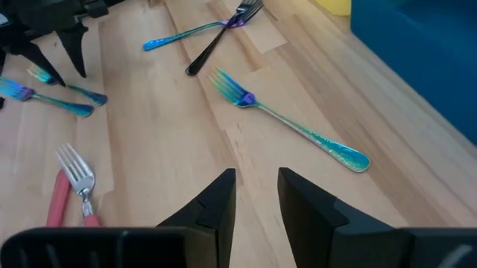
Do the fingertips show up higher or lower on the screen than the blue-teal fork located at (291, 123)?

Lower

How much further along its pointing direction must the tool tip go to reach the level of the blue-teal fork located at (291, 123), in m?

0.159 m

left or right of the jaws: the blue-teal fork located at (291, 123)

Right

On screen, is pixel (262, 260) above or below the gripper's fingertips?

Below

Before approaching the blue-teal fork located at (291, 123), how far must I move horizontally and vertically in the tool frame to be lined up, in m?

0.049 m to the right and 0.026 m down

